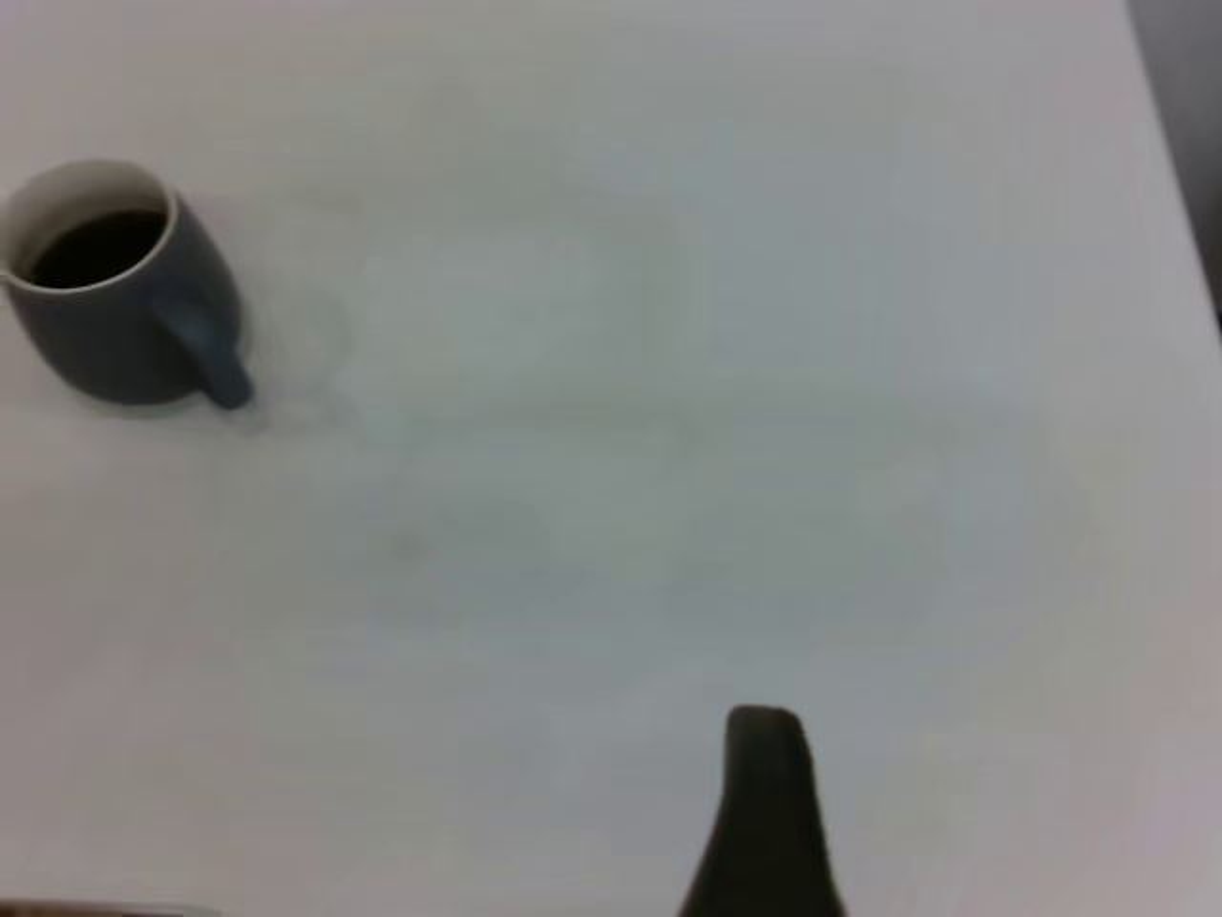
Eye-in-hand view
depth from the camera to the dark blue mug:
21.4 inches
